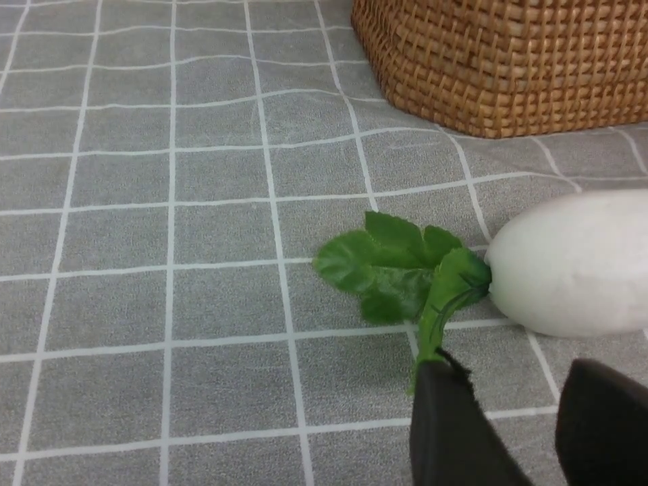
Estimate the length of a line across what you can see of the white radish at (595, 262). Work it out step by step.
Actual span ≈ 5.3 cm
Edges: (592, 192), (599, 335)
Span in the image = √((599 - 592)² + (335 - 192)²) = 143 px
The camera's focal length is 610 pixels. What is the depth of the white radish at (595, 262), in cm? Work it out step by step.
Depth = focal length × actual span / span in the image = 610 × 5.3 / 143 = 22.6 cm
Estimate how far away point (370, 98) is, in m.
0.369
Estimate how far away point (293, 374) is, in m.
0.234
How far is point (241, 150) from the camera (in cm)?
32.6
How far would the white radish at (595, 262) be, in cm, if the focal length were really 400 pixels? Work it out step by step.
Depth = focal length × actual span / span in the image = 400 × 5.3 / 143 = 14.8 cm
